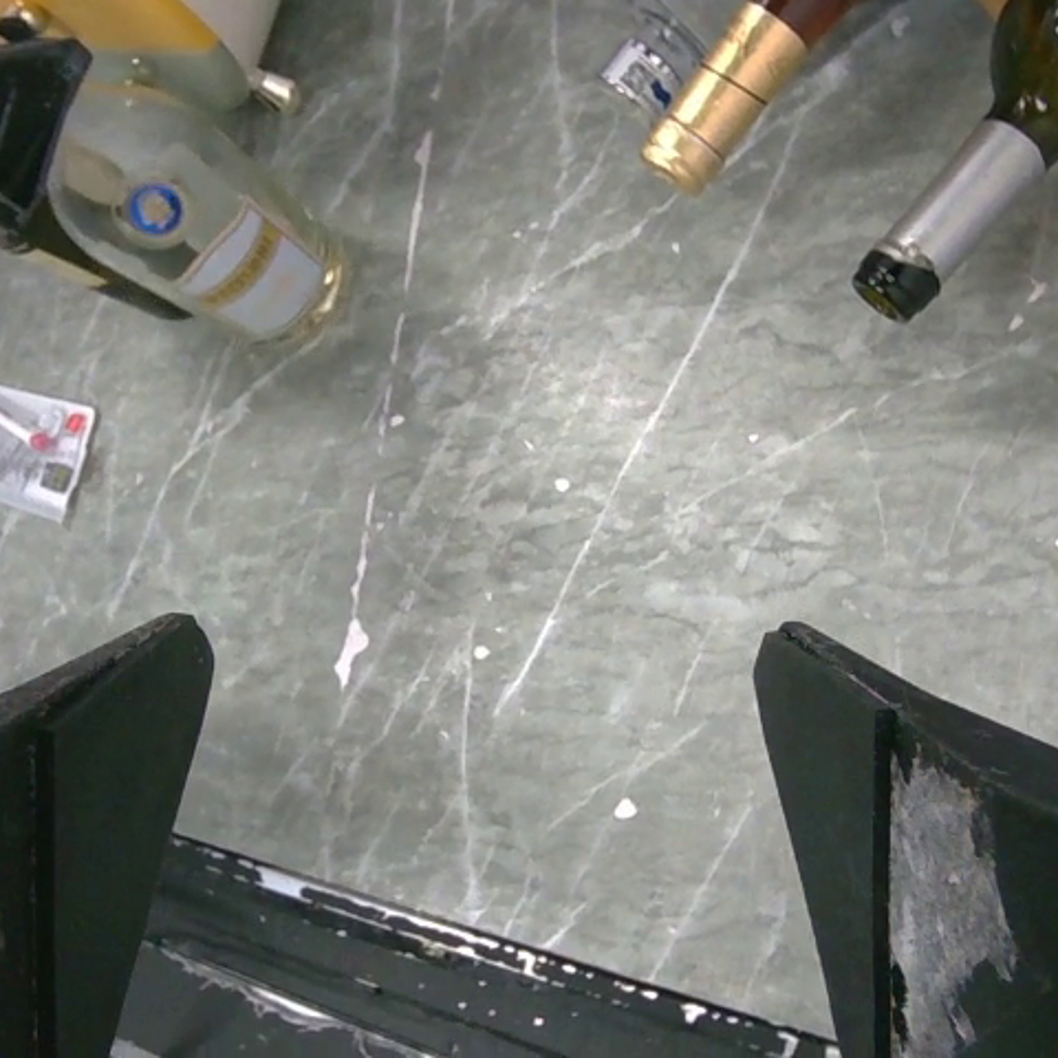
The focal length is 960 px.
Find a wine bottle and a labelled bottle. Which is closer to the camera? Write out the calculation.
Wine bottle: pixel (770, 49), depth: about 32.3 cm
Labelled bottle: pixel (173, 208), depth: about 46.1 cm
Comparison: 32.3 < 46.1
Answer: wine bottle
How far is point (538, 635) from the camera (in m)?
0.477
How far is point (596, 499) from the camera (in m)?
0.475
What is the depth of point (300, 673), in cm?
54.2
